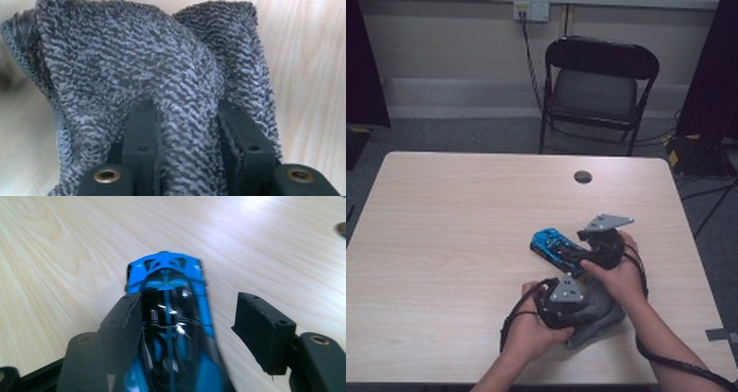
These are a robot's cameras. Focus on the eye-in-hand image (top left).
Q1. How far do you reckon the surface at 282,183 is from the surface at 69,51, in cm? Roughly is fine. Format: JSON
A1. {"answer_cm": 6}

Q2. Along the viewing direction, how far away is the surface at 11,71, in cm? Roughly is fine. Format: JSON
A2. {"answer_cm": 15}

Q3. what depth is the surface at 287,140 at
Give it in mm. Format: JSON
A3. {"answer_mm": 153}

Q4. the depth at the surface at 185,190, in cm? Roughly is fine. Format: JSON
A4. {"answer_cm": 7}

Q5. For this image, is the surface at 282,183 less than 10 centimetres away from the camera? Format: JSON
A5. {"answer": true}

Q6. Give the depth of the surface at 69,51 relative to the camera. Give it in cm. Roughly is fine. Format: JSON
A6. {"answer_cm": 9}

